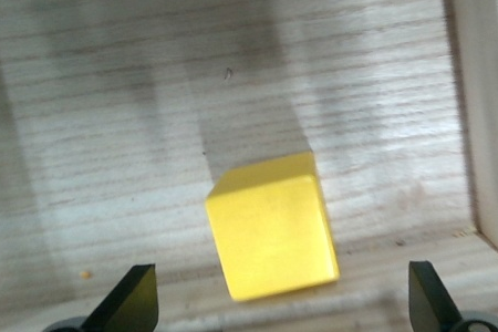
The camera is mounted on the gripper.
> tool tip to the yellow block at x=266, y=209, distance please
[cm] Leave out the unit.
2.8
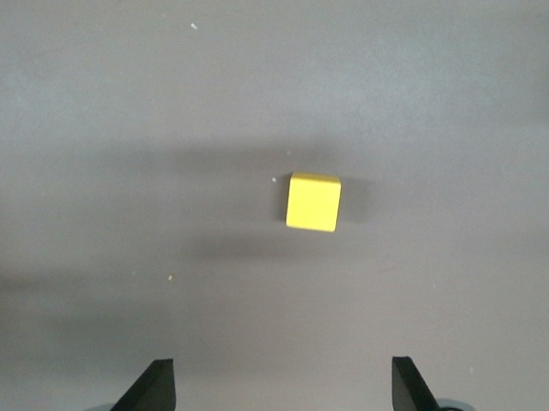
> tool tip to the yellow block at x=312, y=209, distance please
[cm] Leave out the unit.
21.9
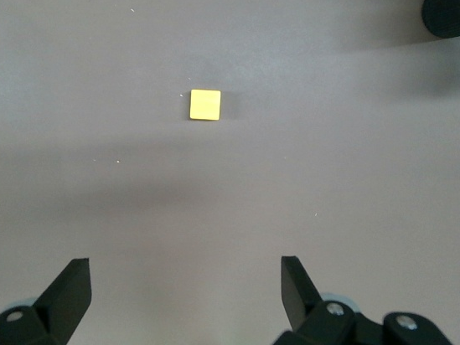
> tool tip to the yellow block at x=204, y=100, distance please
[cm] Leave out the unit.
40.8
